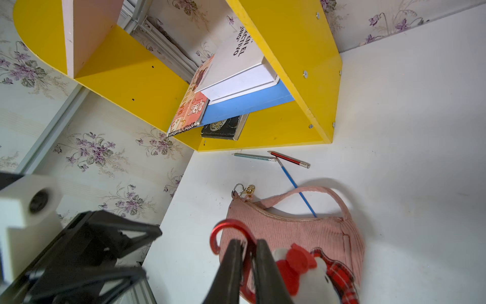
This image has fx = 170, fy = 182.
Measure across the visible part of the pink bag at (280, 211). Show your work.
Real span: about 24.8 cm
Edges: (232, 192), (363, 244)
Apparent span = sqrt((363 - 232)^2 + (244 - 192)^2) = 141 px
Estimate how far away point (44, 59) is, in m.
0.394
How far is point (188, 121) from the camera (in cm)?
47.0
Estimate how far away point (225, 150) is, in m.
0.564
